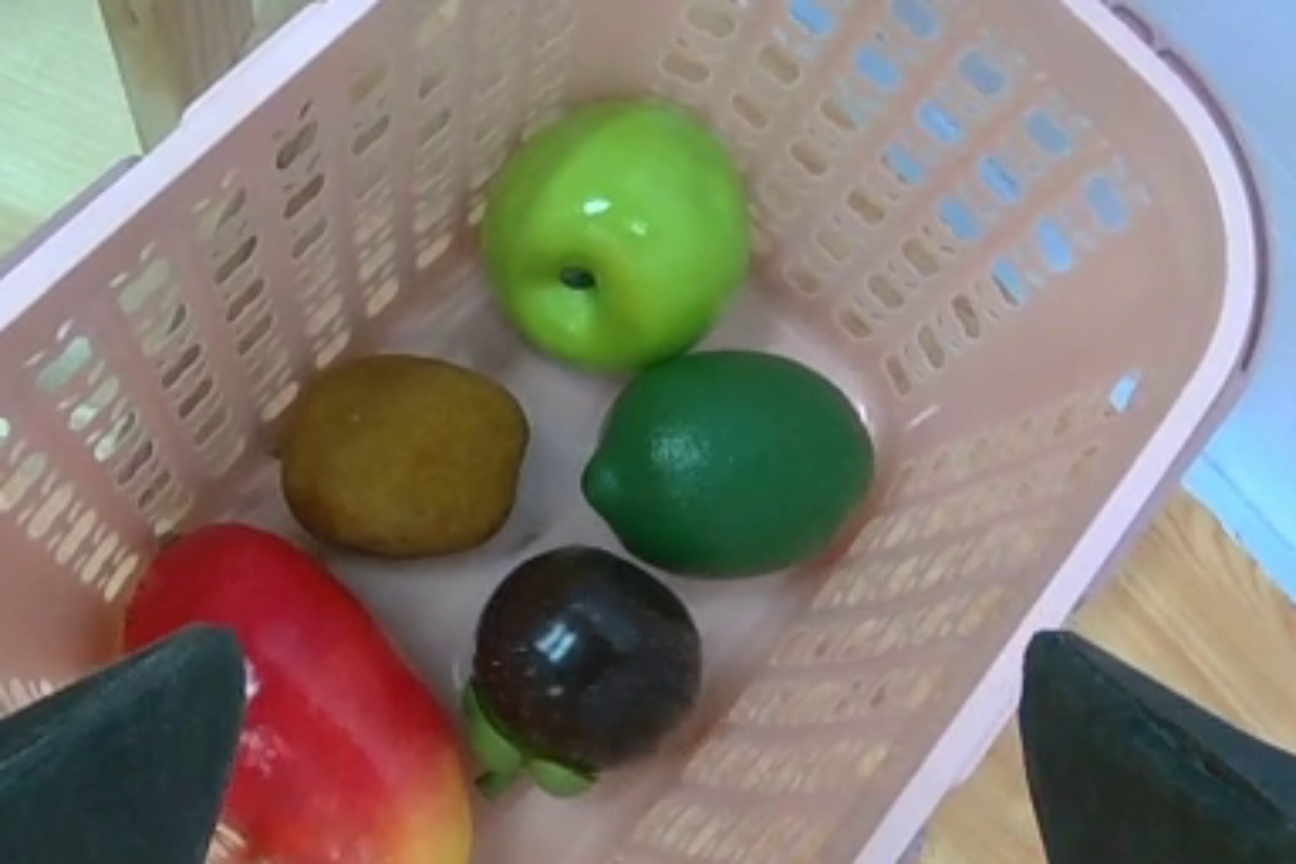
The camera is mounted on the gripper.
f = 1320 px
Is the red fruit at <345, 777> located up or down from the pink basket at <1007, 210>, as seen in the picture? Down.
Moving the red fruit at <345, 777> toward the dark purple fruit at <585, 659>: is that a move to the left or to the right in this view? Right.
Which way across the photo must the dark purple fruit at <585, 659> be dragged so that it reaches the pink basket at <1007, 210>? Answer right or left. Right.
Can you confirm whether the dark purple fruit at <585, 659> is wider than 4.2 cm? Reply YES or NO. YES.
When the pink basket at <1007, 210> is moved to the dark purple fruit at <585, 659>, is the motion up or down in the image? Down.
